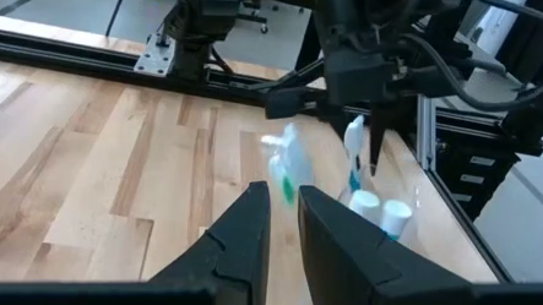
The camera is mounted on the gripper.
The depth of the spot at pixel (305,104) minus the depth of the spot at pixel (340,217) comes out to 32.5cm.
A straight line from the spot at pixel (340,217) to the spot at pixel (64,63) would be 60.8cm long.
Relative to the camera, the spot at pixel (82,34) sits at a depth of 68.2cm.
Seen from the camera, the spot at pixel (296,222) lies at a depth of 43.3cm.
Depth-wise, of the spot at pixel (34,202) and the spot at pixel (64,63), the nearer is the spot at pixel (34,202).
In this image, the depth of the spot at pixel (435,227) is roughly 48.8cm.
